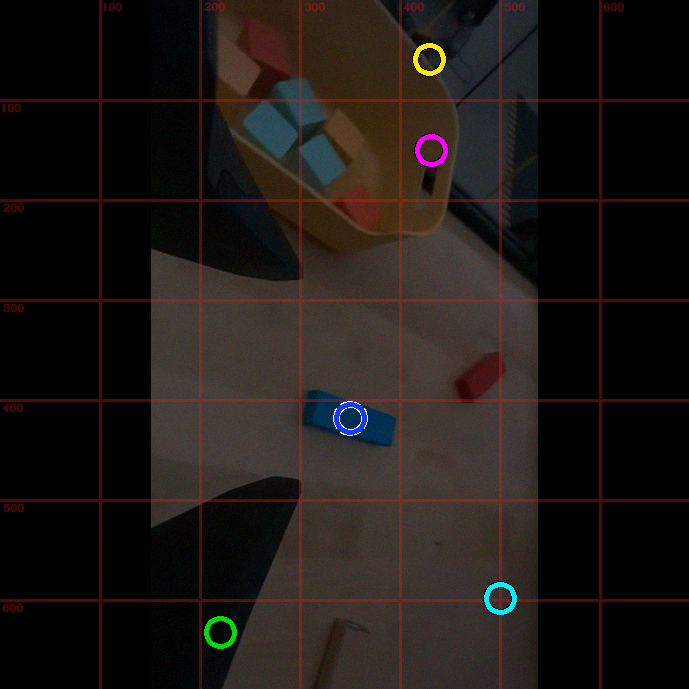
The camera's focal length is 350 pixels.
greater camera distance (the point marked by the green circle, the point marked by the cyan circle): the point marked by the cyan circle
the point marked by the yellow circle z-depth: 207.9 centimeters
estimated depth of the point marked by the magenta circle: 27.5 centimeters
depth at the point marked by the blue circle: 25.1 centimeters
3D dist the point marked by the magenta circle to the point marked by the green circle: 31.2 centimeters
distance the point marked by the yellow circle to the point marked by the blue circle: 260.9 centimeters
